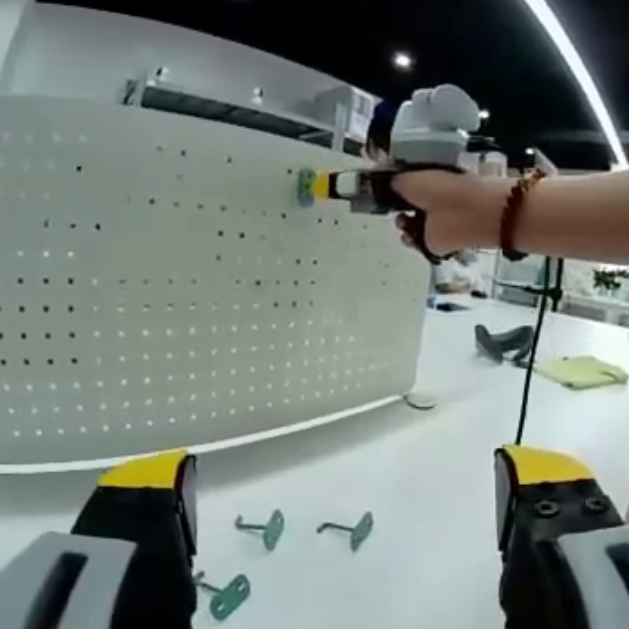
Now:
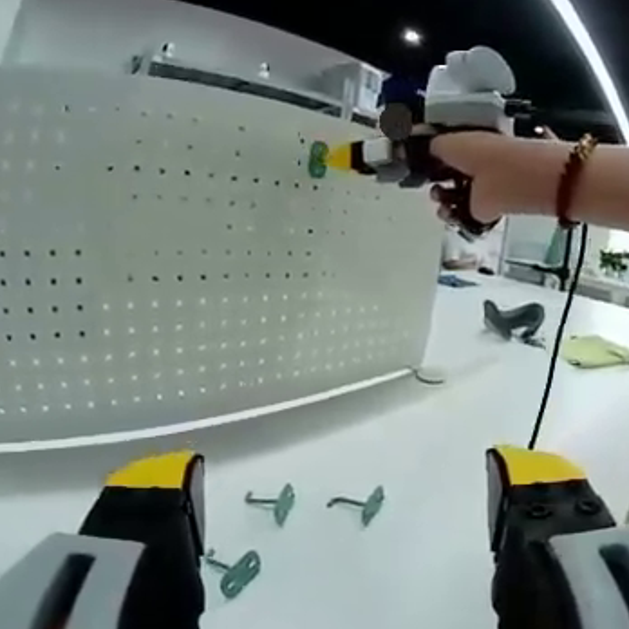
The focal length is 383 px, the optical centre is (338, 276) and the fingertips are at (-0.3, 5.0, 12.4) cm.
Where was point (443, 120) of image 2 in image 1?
[406, 157]
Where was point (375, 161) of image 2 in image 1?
[346, 194]
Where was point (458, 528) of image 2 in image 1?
[451, 548]
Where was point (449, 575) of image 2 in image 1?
[444, 593]
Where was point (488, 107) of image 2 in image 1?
[449, 146]
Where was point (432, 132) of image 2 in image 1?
[395, 169]
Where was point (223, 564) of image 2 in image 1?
[213, 587]
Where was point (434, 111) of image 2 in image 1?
[399, 148]
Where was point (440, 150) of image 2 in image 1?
[399, 187]
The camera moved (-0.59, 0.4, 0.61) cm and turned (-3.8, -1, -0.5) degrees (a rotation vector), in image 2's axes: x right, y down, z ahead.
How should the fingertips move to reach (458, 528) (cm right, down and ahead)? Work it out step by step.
In image 1: (451, 548)
Lens distortion: too large to triangulate
Depth ≈ 27.8 cm
Right of the camera ≈ 10.8 cm
Down from the camera ≈ 22.8 cm
Offset = (right, down, depth) - fingertips = (10.8, 22.8, 27.8) - (-0.3, 5.0, 12.4) = (11.1, 17.8, 15.4) cm
Would the fingertips close on that exact spot? no
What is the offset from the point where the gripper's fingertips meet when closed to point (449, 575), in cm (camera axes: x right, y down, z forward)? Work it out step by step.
In image 1: (444, 593)
Lens distortion: too large to triangulate
Depth ≈ 22.2 cm
Right of the camera ≈ 8.7 cm
Down from the camera ≈ 23.5 cm
Offset = (right, down, depth) - fingertips = (8.7, 23.5, 22.2) - (-0.3, 5.0, 12.4) = (9.0, 18.5, 9.8) cm
Would the fingertips close on that exact spot? no
